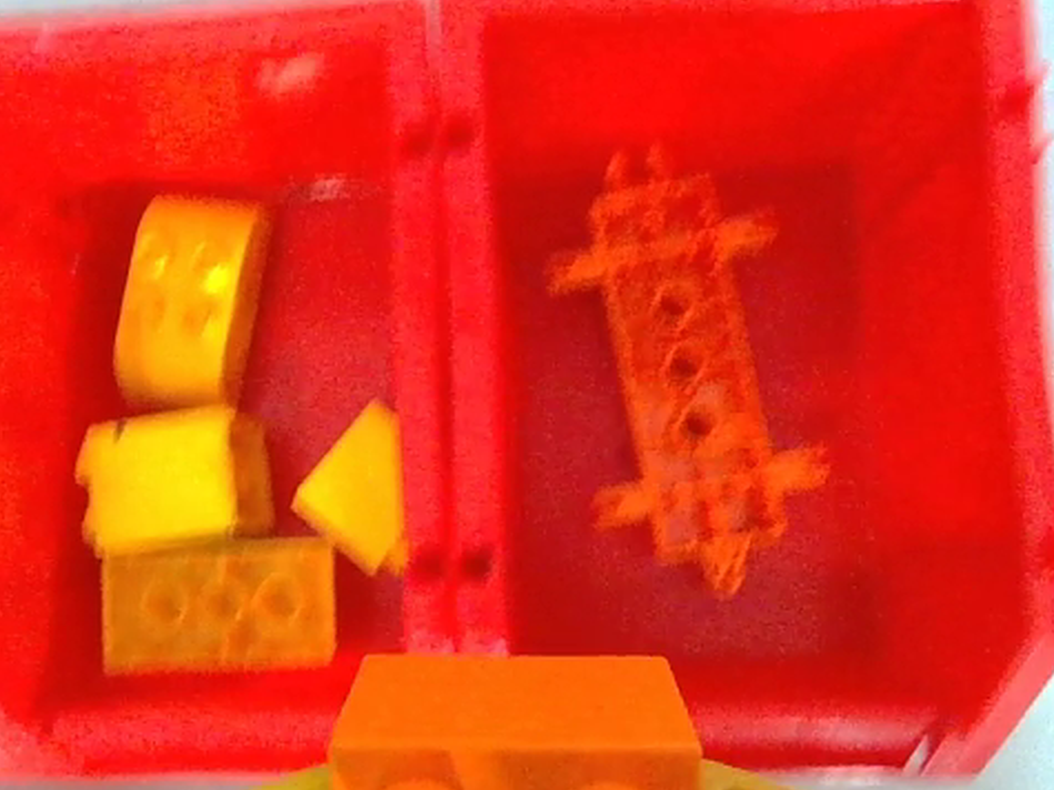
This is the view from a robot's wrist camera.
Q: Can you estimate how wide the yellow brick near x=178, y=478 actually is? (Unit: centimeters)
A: roughly 4.7 cm
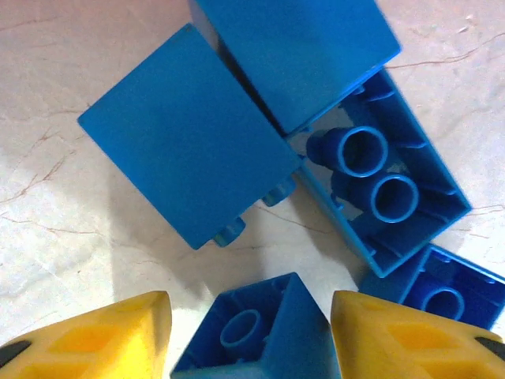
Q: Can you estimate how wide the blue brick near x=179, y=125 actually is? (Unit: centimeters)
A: roughly 3.8 cm
